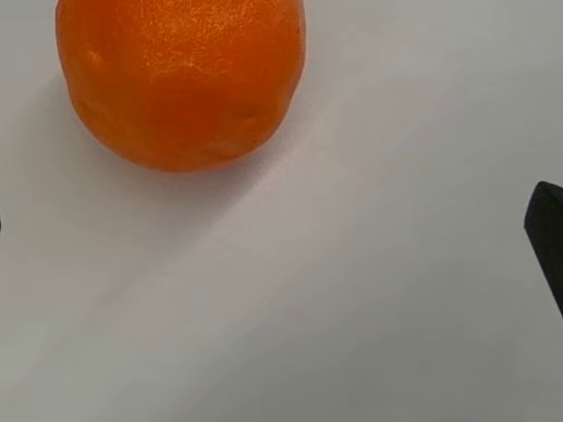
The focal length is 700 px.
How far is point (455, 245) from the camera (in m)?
0.25
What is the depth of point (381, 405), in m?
0.24
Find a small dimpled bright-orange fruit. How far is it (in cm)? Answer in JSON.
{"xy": [181, 38], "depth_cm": 17.9}
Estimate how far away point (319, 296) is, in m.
0.24
